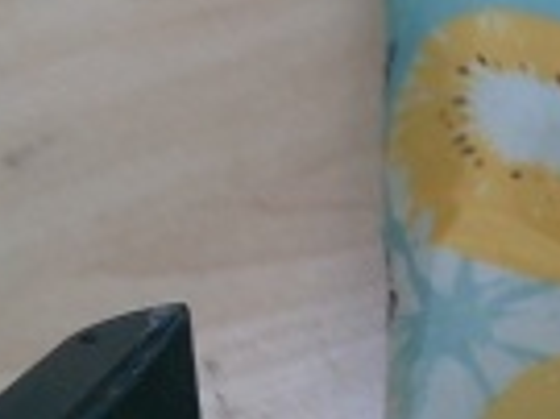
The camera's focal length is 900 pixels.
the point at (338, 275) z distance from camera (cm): 16.8
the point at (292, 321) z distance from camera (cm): 16.6
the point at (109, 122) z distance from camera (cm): 19.0
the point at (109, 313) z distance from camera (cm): 17.5
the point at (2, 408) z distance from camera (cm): 7.9
